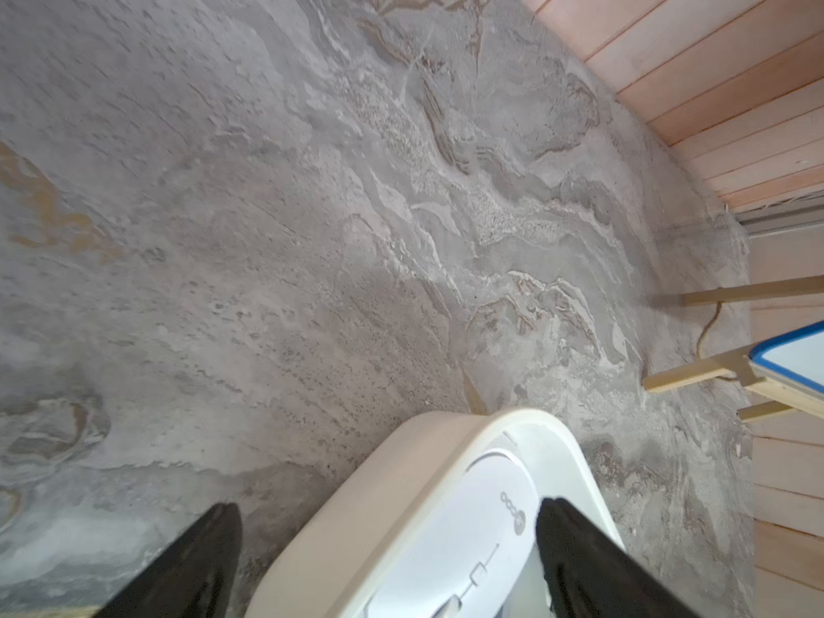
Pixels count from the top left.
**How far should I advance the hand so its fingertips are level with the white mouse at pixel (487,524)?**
3.8 centimetres

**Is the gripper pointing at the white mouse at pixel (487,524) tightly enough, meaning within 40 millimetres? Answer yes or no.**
no

